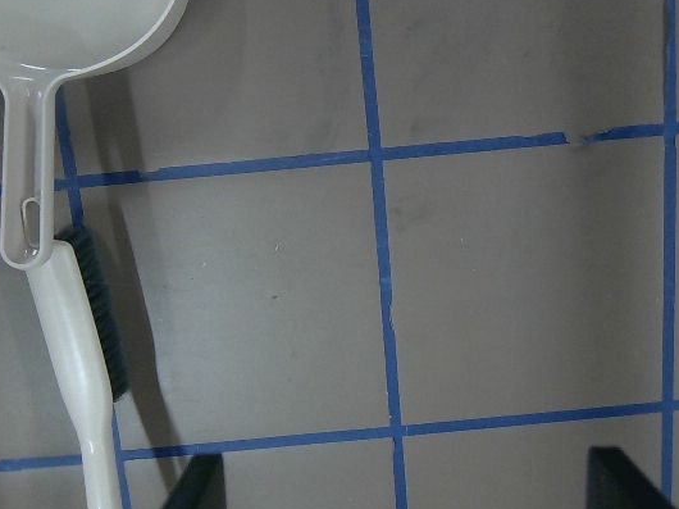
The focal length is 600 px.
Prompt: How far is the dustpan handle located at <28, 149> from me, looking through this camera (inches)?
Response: 16.2 in

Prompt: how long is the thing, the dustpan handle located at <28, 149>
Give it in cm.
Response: 13.3 cm

